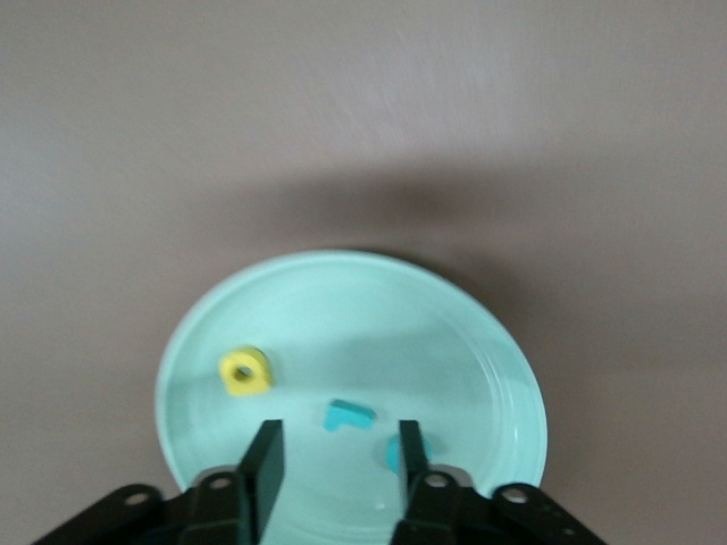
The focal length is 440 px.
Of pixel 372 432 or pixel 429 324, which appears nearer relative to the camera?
pixel 429 324

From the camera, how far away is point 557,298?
0.216 m

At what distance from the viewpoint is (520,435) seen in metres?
0.216

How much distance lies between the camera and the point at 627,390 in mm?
225

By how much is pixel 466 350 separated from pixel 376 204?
0.273ft

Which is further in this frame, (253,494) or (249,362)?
(249,362)

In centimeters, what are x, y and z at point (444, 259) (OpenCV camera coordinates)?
(3.8, -0.9, 21.7)

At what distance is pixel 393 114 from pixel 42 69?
172 millimetres

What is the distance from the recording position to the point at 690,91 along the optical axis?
185mm

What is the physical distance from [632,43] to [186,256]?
0.229m

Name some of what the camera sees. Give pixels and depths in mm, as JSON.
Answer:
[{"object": "green plate", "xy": [500, 351], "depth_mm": 203}]

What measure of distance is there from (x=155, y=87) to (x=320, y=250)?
11.1cm

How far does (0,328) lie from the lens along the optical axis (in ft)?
0.843

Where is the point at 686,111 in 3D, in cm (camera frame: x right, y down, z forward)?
(13.7, -7.1, 18.8)

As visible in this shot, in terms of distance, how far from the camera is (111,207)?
22.8 cm

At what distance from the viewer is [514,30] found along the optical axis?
18.6cm

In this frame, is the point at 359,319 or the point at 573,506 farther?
the point at 573,506

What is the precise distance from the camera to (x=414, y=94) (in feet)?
0.648
